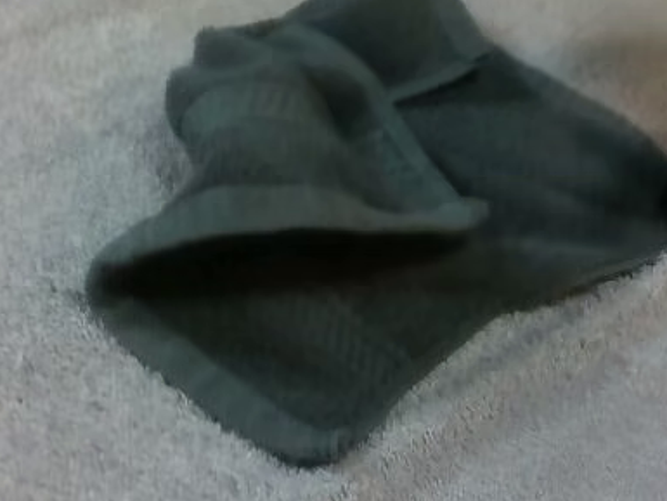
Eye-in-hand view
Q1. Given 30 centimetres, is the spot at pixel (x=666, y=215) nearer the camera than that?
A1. No

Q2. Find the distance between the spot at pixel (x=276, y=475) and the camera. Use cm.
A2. Approx. 35.6 centimetres

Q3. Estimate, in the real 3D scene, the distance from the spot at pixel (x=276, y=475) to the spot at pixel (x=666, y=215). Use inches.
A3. Approx. 8.8 inches

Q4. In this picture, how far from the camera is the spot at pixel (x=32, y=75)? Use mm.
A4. Approx. 448 millimetres

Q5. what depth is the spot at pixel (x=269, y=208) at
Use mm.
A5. Approx. 405 millimetres

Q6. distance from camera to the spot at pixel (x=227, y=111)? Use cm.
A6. Approx. 42.5 centimetres

